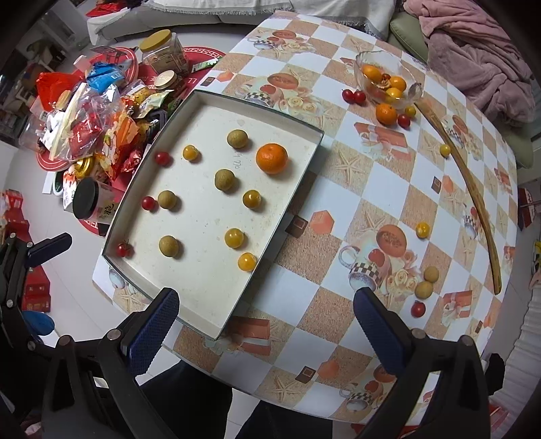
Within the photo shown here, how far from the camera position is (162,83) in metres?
0.441

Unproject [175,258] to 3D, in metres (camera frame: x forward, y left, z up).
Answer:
(0.260, 0.121, -0.037)

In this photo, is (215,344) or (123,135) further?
(123,135)

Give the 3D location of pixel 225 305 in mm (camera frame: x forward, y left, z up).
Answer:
(250, 51, -96)

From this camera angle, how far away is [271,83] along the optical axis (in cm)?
28.1

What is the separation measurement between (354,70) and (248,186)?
0.266 metres

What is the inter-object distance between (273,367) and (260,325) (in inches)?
2.69

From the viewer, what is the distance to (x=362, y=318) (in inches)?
3.76

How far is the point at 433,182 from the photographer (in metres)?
0.246

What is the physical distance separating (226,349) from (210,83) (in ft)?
1.397

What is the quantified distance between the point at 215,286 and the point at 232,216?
92 mm

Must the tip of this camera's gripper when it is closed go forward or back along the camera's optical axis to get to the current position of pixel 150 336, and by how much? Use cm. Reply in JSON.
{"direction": "back", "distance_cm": 5.5}

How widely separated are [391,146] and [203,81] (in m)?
0.337

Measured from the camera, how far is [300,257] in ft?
0.831

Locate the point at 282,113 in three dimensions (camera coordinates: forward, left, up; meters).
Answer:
(0.239, -0.022, 0.152)

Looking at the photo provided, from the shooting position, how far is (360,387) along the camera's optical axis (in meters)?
0.223

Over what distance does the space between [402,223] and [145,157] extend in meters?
0.372

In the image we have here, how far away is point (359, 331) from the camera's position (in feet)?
0.777

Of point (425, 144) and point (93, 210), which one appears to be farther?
point (93, 210)

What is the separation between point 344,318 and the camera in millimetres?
241

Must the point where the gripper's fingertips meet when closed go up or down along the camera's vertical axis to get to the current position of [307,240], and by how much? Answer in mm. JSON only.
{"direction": "up", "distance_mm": 24}

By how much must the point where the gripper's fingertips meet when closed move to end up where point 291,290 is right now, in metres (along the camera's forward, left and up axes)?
(0.121, -0.031, -0.038)

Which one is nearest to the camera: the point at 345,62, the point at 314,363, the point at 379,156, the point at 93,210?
the point at 314,363

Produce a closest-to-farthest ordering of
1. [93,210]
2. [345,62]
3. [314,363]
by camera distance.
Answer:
[314,363]
[345,62]
[93,210]

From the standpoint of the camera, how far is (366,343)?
0.234 meters

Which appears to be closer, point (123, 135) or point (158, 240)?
point (158, 240)

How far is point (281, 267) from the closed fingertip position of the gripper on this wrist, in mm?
126
